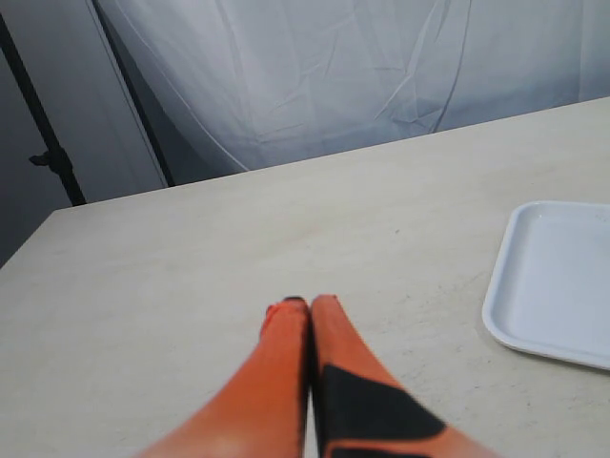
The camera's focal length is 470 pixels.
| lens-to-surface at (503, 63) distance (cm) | 74 |
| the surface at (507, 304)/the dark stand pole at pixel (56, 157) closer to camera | surface at (507, 304) |
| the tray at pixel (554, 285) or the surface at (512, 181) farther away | surface at (512, 181) |
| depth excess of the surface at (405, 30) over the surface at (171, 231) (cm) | 10 |
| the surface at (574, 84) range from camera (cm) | 76 |
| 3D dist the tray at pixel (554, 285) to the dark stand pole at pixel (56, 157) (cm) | 74 |
